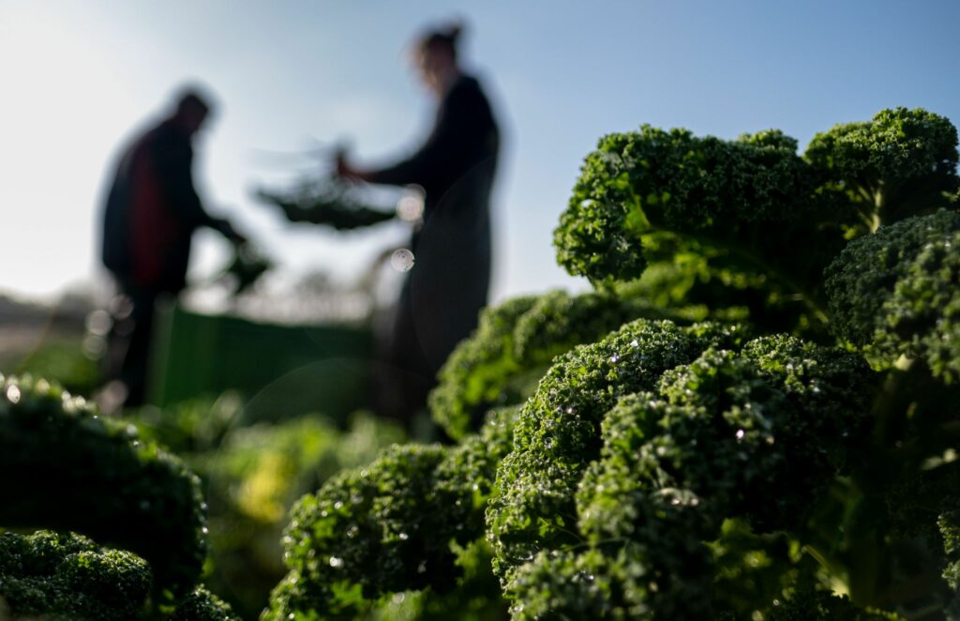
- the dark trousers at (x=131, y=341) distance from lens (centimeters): 427.5
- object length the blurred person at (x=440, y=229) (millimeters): 1425
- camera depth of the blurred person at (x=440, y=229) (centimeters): 341.6
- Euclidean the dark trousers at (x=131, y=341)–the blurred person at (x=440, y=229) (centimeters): 169.4
